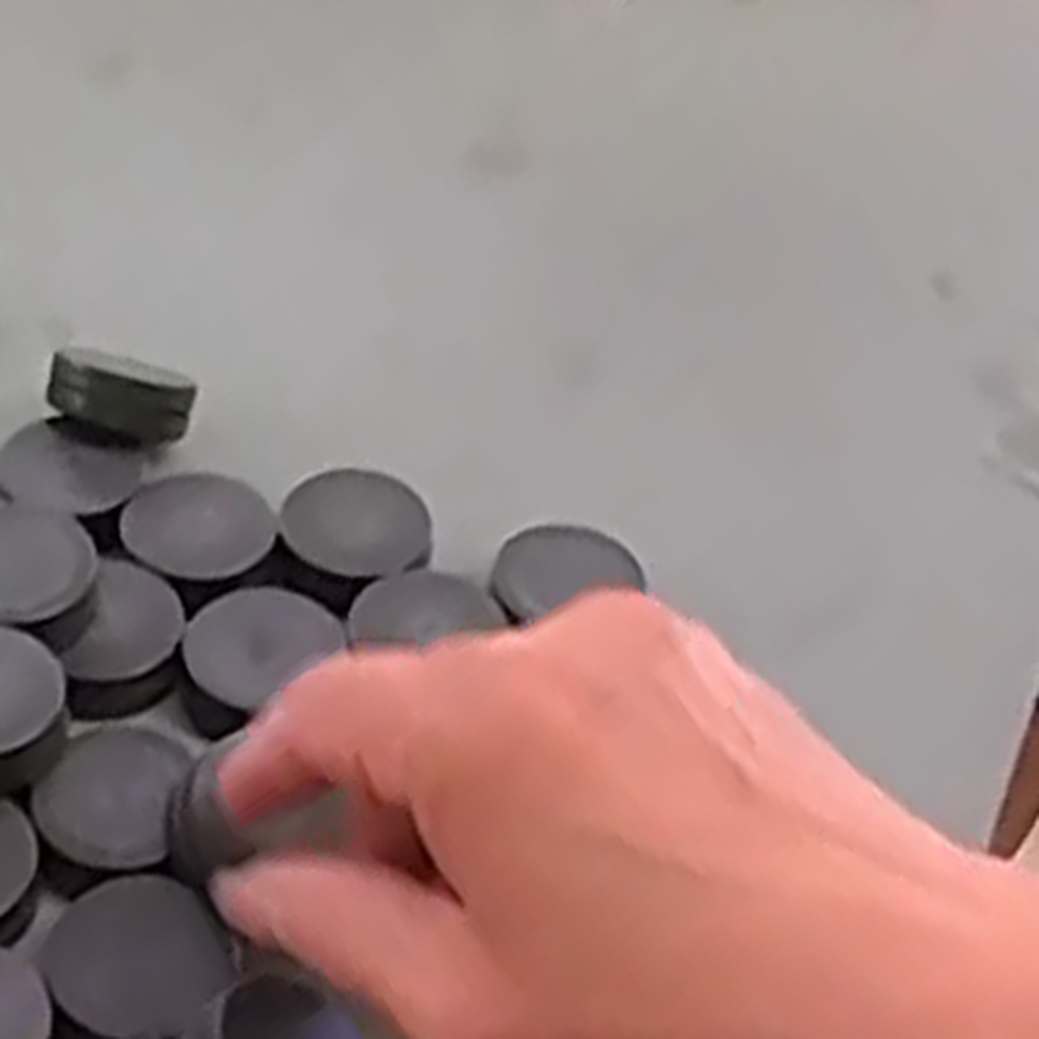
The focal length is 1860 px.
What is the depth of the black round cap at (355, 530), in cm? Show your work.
Edges: (280, 523), (432, 523)
Real size ≈ 3.3 cm
Size in pixels = 432 - 280 = 152 px
Distance from the camera = focal length × real size / size in pixels = 1860 × 3.3 / 152 = 40.4 cm
